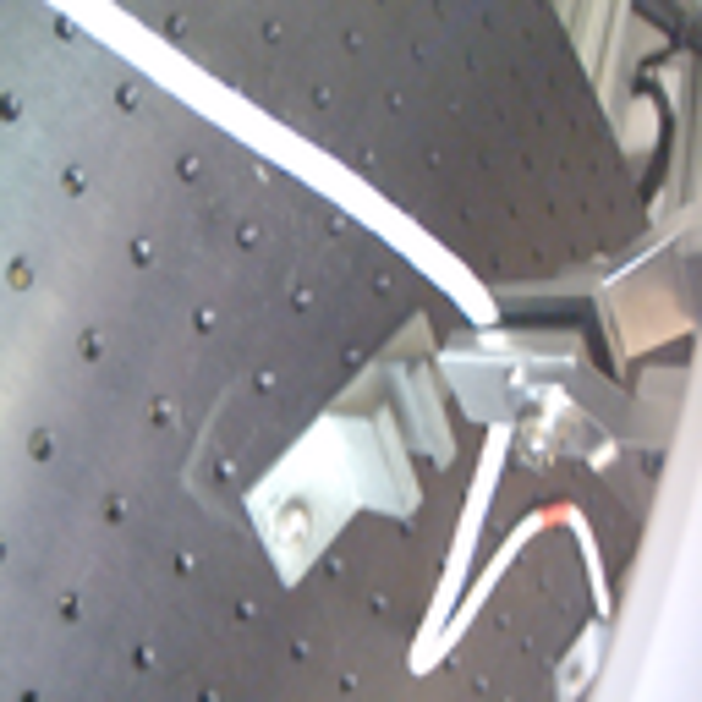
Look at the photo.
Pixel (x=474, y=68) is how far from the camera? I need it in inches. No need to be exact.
10 in
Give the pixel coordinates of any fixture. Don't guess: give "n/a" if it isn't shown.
(x=359, y=468)
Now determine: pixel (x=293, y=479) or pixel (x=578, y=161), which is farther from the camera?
Pixel (x=578, y=161)
